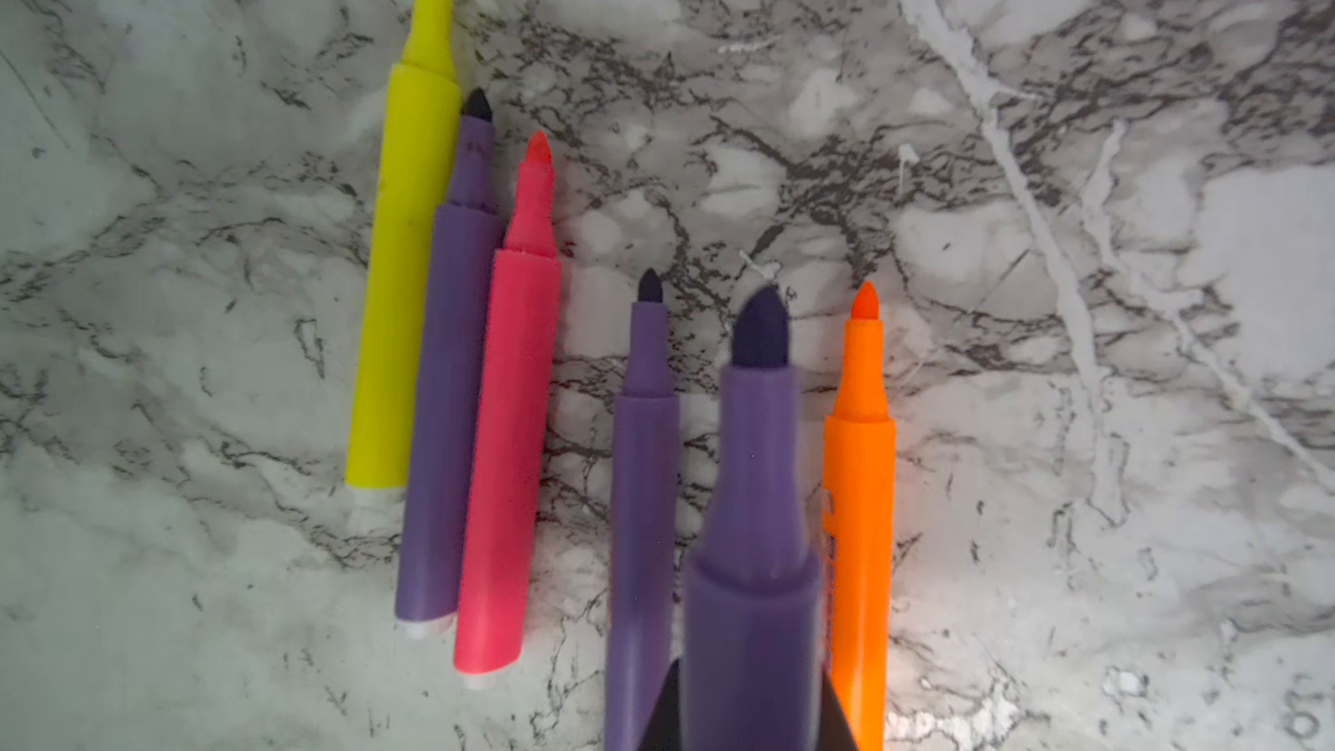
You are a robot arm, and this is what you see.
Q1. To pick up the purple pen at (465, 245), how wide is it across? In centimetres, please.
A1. 1.4 cm

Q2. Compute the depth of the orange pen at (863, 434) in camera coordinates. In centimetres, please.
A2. 11.4 cm

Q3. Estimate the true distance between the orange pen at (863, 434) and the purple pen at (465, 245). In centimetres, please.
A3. 9.8 cm

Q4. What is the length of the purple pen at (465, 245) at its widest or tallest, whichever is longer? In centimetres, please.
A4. 12.3 cm

